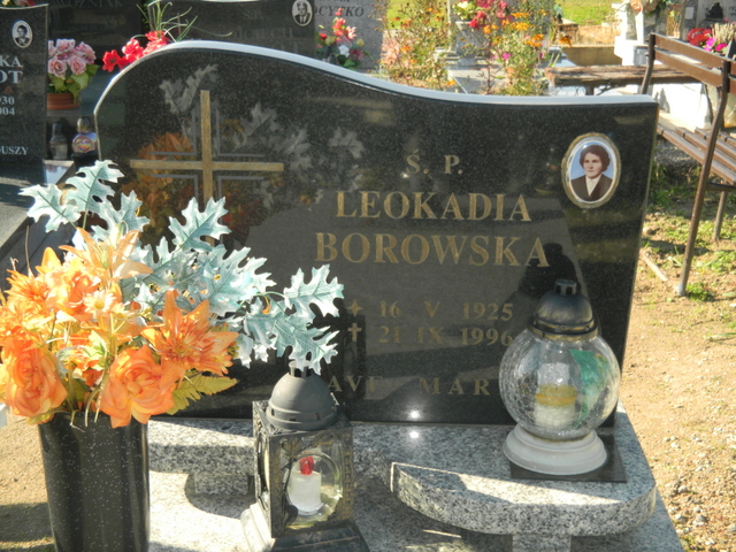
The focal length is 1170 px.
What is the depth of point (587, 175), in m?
1.944
